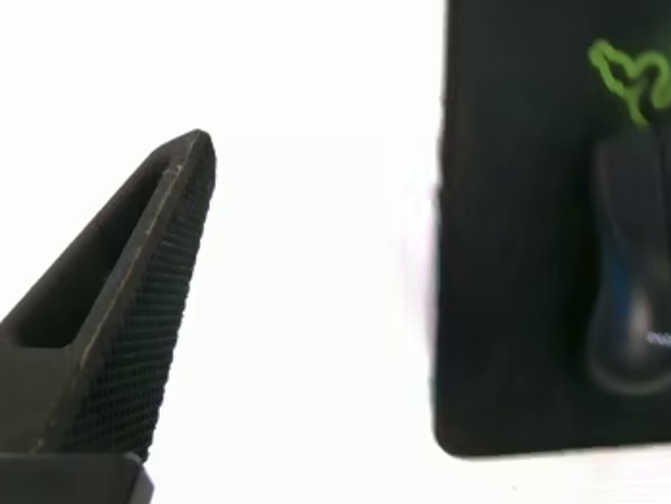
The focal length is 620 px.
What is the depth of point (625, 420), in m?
0.262
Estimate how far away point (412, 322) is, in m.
0.244
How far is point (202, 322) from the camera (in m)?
0.235
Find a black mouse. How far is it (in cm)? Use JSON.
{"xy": [658, 308], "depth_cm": 21.5}
